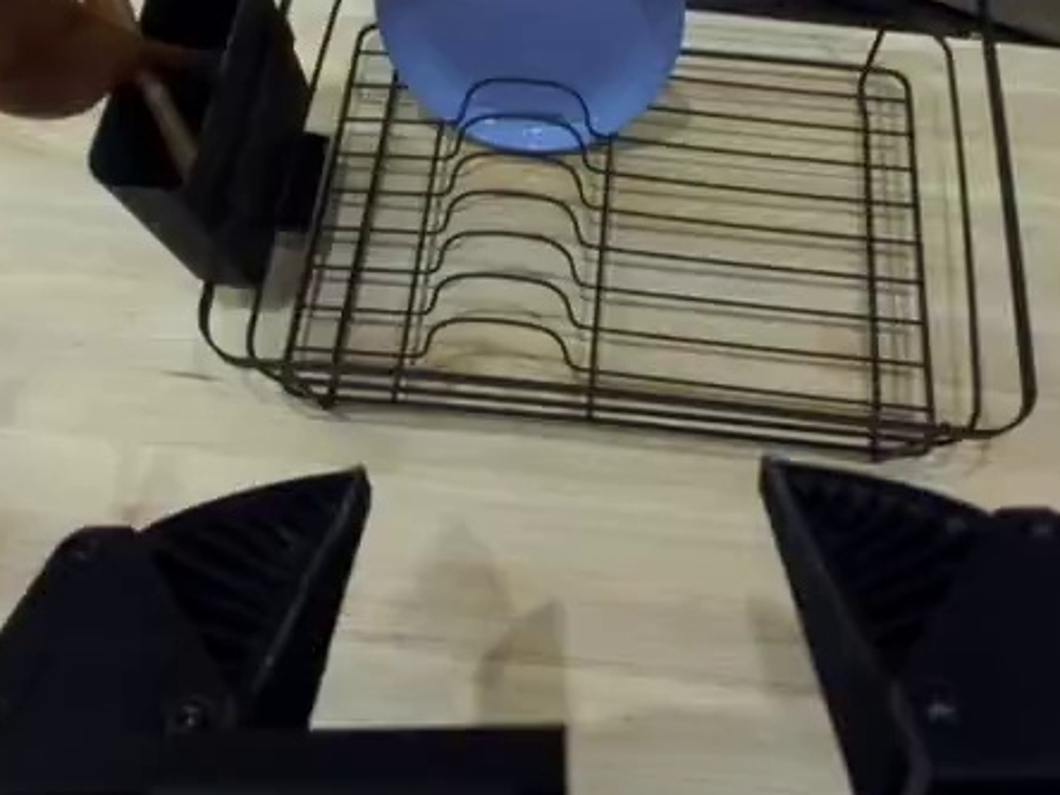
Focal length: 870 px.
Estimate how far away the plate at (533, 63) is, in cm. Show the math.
Physical size ≈ 16.4 cm
Edge pixels: (397, 68), (672, 68)
Size in the image = 672 − 397 = 275 px
Depth = focal length × physical size ÷ size in the image = 870 × 16.4 ÷ 275 = 51.9 cm
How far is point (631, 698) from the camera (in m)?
0.45
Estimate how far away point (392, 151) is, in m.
0.57
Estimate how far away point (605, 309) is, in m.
0.53
